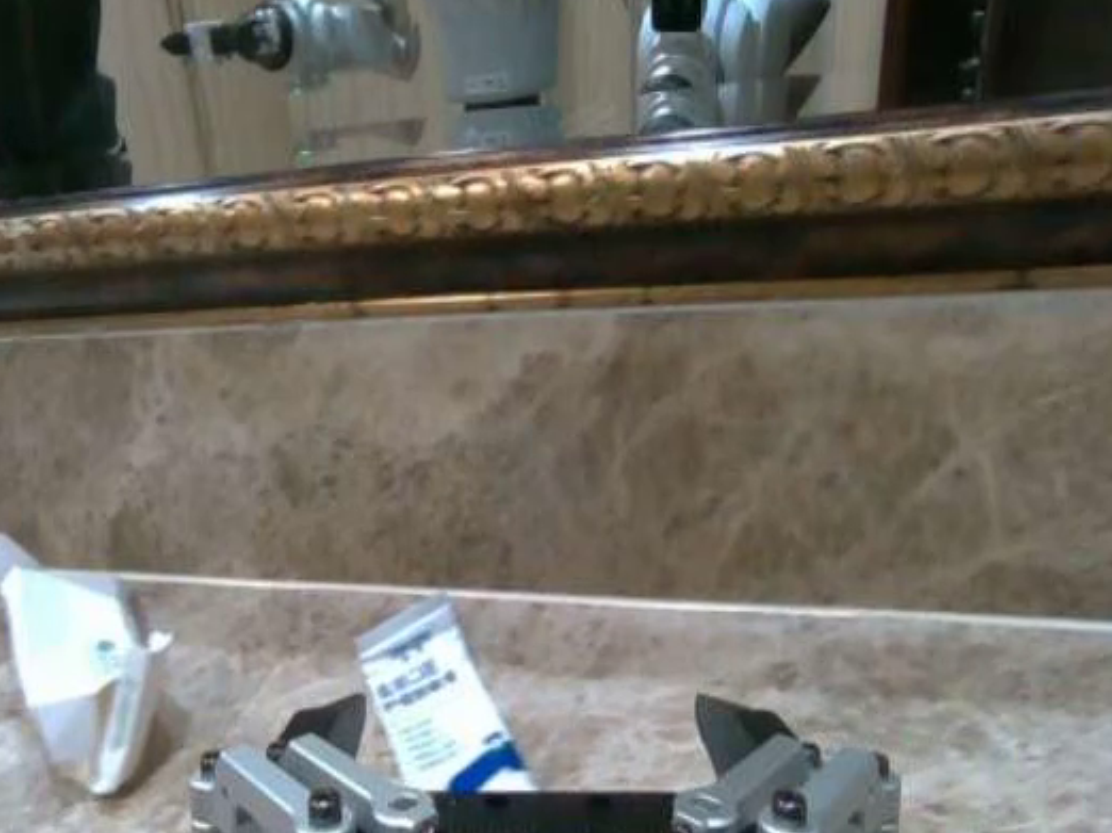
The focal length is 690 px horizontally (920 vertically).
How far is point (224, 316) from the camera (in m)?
0.375
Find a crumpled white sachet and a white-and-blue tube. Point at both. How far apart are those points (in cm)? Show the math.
Crumpled white sachet: pixel (82, 655), depth ~ 34.6 cm
White-and-blue tube: pixel (433, 714), depth ~ 33.3 cm
Offset in the image plane ~ 17.9 cm
Depth offset = 34.6 - 33.3 = 1.3 cm
Total distance = sqrt(offset in the image plane**2 + depth offset**2) = sqrt(17.9**2 + 1.3**2) = 17.9 cm
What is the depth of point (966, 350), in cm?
30.1
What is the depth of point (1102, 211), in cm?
26.8
